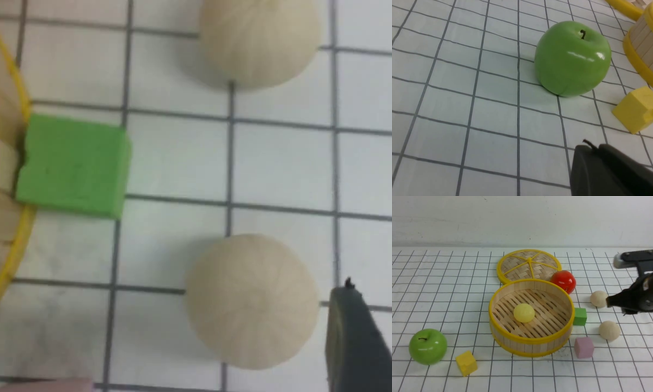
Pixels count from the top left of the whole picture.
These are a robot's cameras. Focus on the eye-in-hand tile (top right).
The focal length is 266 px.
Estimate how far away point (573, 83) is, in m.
0.277
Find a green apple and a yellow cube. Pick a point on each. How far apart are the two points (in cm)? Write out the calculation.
Green apple: pixel (571, 58), depth ≈ 26.3 cm
Yellow cube: pixel (639, 109), depth ≈ 28.6 cm
Offset in the image plane ≈ 9.4 cm
Depth offset = 28.6 − 26.3 = 2.3 cm
Straight-line distance = √(offset in the image plane² + depth offset²) = √(9.4² + 2.3²) = 9.7 cm
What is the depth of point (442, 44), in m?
0.313
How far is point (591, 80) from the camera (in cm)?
27.3
